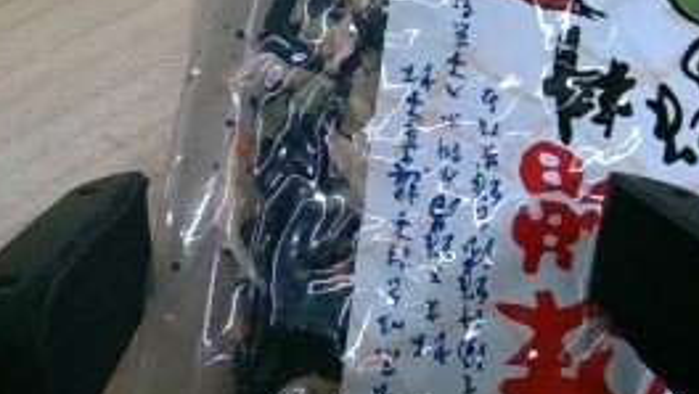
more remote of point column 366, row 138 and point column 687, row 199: point column 366, row 138
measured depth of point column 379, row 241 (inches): 3.8
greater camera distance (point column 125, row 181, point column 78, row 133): point column 78, row 133
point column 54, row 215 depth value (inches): 3.0
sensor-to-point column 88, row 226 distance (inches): 2.9
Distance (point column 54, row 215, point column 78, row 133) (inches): 1.6
